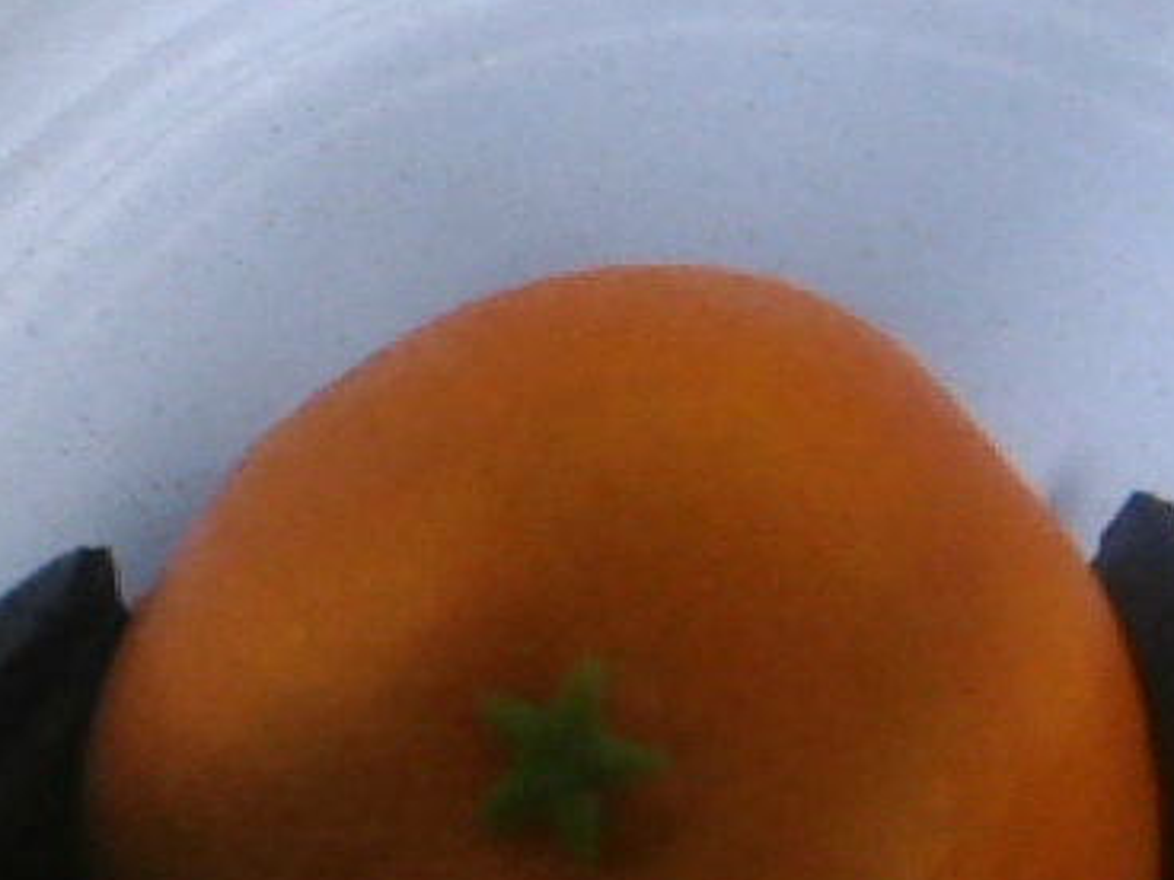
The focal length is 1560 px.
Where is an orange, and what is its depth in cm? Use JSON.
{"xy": [668, 527], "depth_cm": 8.8}
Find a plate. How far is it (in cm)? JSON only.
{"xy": [1092, 17], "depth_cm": 16.1}
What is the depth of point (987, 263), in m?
0.161
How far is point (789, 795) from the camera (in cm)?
8.2
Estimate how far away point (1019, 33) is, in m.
0.164
